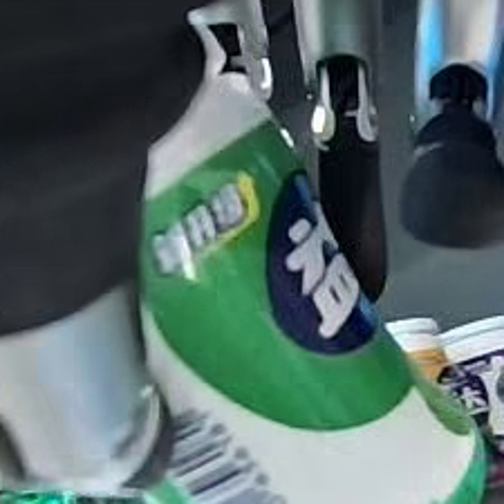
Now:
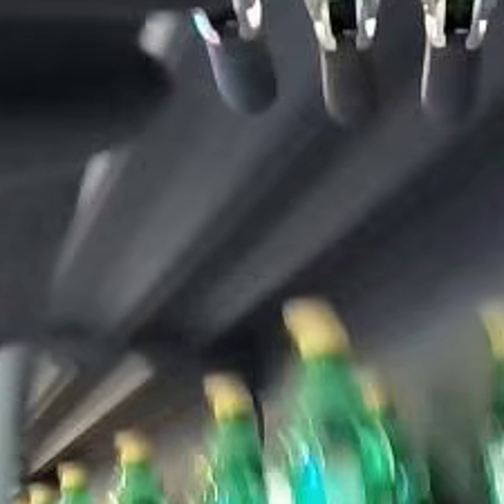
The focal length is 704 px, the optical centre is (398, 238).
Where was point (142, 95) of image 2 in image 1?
on the gripper
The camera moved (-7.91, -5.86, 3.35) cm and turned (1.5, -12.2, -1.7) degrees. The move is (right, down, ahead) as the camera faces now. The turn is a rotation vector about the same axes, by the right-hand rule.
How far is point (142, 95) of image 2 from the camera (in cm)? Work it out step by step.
In image 1: it moves with the camera, so can't triangulate
Depth by eye ≈ 6.9 cm
